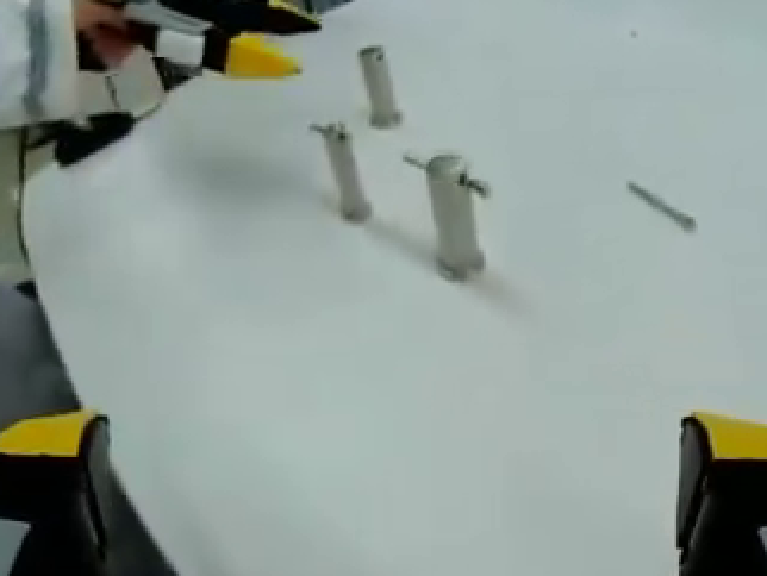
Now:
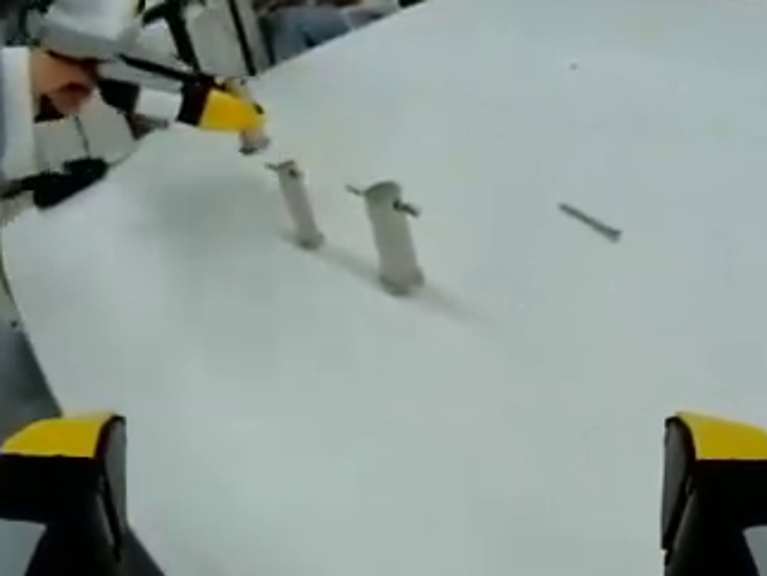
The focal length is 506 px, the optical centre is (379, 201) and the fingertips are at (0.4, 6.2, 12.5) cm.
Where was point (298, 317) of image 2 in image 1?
[336, 293]
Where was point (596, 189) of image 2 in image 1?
[657, 166]
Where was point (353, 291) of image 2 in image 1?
[401, 270]
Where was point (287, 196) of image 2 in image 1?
[333, 162]
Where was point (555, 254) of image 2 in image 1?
[621, 239]
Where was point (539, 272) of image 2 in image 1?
[606, 260]
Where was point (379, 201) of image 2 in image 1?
[442, 174]
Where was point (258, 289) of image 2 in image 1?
[296, 261]
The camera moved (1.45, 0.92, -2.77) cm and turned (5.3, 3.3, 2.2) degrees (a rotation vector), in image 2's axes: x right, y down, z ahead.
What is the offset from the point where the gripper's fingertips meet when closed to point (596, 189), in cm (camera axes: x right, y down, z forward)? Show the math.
In image 1: (657, 166)
Lens distortion: too large to triangulate
Estimated depth ≈ 33.3 cm
Right of the camera ≈ 15.2 cm
Down from the camera ≈ -0.9 cm
Offset = (right, down, depth) - fingertips = (15.2, -0.9, 33.3) - (0.4, 6.2, 12.5) = (14.8, -7.1, 20.8) cm
Would the fingertips close on that exact spot? no
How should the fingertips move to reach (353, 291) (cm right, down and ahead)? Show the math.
In image 1: (401, 270)
Lens distortion: small
Corrected for the turn = (401, 270) rotated by (-5.3, -3.3, -2.2) degrees = (376, 318)
Parallax in y = 318 - 291 = 27 px
Pixels from centre = 318 - 201 = 117 px
Depth = (focal length × move down - pixels from centre × move ahead) / parallax = (506 × 0.92 - 117 × (-2.77)) / 27 = (465.52 - (-324.09)) / 27 = 789.61 / 27 = 29.2 cm
Right of the camera = (x - centre x) × depth / focal length = (353 - 379) × 29.2 / 506 = -1.5 cm
Down from the camera = (y - centre y) × depth / focal length = (291 - 201) × 29.2 / 506 = 5.2 cm
Offset = (right, down, depth) - fingertips = (-1.5, 5.2, 29.2) - (0.4, 6.2, 12.5) = (-1.9, -1.0, 16.7) cm
Would the fingertips close on that exact spot? no
